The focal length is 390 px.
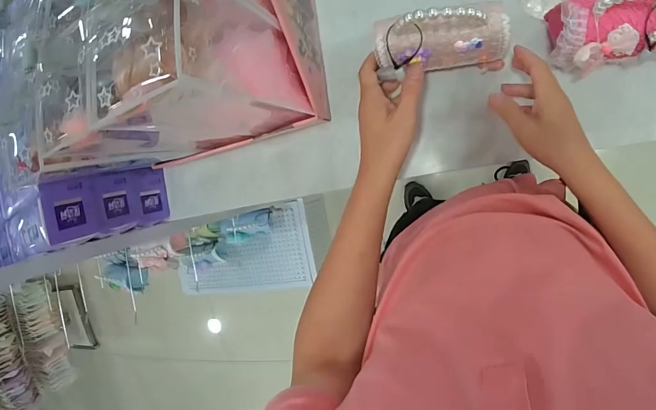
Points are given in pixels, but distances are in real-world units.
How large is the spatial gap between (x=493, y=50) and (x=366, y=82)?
0.486 ft

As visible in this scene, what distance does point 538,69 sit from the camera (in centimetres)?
34.6

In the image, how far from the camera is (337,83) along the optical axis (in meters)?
0.51

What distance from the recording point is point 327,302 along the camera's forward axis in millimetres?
407

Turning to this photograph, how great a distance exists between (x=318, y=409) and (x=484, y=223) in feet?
0.72

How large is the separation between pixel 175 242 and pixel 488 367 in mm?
908

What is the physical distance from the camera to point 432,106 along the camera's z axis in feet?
1.56

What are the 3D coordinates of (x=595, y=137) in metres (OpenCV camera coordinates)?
(0.349, -0.094, 0.423)

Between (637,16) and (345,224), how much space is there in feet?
1.30

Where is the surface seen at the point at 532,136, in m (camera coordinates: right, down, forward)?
(0.197, -0.069, 0.339)

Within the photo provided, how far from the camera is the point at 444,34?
37.1 centimetres

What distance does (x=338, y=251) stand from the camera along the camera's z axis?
0.42 m

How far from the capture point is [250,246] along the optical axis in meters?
1.24

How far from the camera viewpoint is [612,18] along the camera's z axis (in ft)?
0.95

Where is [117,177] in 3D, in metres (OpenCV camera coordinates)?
(-0.309, -0.037, 0.500)

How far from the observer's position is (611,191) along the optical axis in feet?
0.99

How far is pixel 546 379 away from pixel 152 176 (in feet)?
1.96

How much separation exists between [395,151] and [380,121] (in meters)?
0.04
